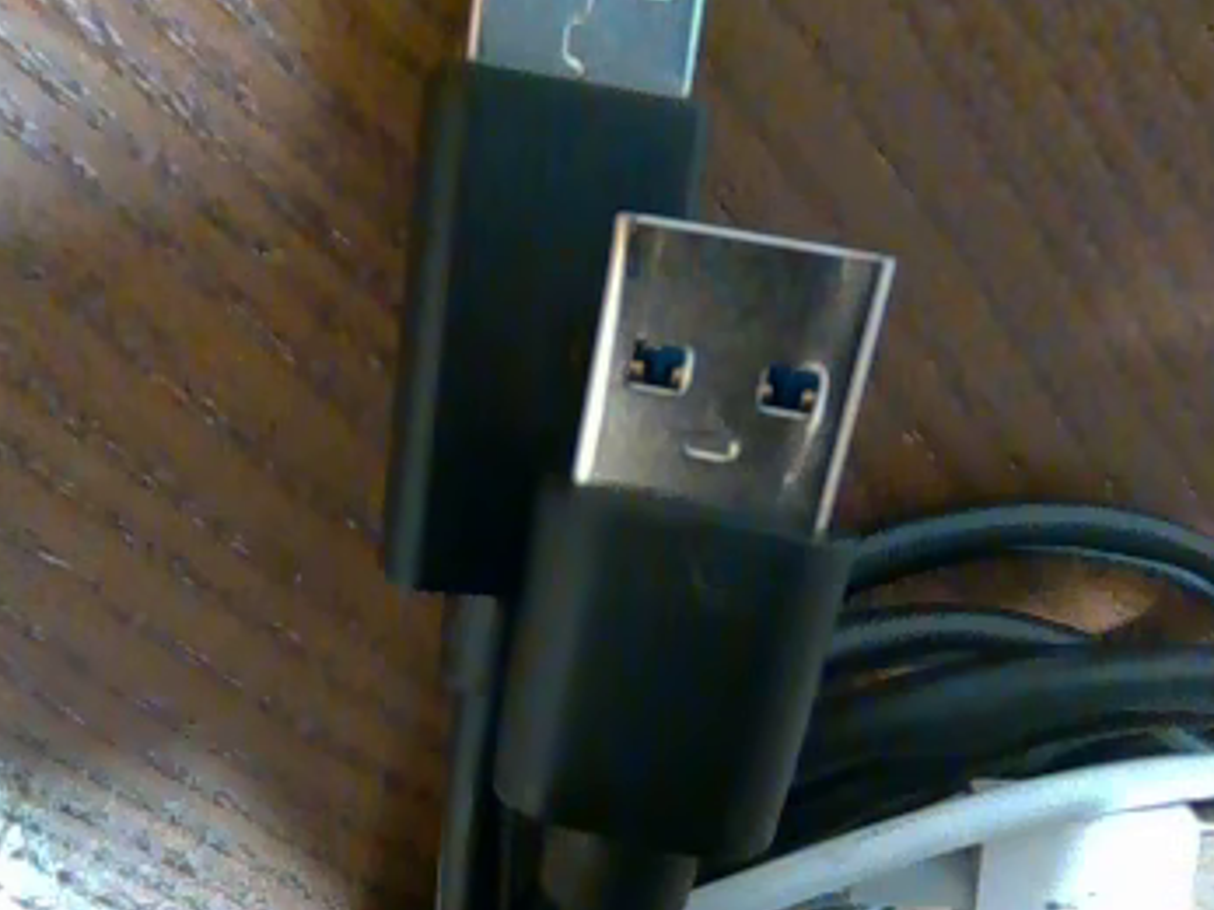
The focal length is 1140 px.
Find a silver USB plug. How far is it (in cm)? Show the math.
Pixel: (743, 316)
Endpoints: (596, 344), (860, 397)
Span in pixels = sqrt((860 - 596)^2 + (397 - 344)^2) = 269 px
Real span ≈ 1.3 cm
Depth = focal length * real span / span in pixels = 1140 * 1.3 / 269 = 5.5 cm
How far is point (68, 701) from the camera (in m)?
0.076
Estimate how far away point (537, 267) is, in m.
0.056
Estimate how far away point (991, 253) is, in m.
0.076
